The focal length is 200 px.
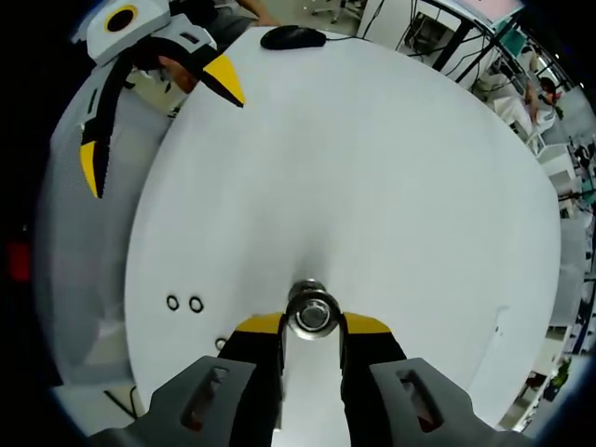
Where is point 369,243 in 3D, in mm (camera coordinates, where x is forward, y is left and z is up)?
(191, -65, -16)

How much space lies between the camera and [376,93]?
218mm

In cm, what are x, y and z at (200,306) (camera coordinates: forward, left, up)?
(17.6, 11.0, -8.4)

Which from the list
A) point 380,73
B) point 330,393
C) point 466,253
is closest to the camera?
point 330,393

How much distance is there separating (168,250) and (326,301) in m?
0.18

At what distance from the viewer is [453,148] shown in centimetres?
21.4

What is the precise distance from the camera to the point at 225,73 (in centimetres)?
10.4

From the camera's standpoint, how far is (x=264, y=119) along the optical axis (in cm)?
20.4

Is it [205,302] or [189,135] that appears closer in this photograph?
[205,302]

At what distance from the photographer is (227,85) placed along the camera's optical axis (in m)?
0.11

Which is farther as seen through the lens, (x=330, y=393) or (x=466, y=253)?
(x=466, y=253)

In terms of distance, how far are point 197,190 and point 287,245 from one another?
115 millimetres

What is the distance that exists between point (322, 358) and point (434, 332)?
5.65 inches

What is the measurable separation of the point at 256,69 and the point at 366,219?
0.26 meters

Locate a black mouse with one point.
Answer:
(293, 36)

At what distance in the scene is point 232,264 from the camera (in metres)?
0.18

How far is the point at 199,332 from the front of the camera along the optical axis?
17.2cm

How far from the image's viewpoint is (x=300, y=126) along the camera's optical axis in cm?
20.5
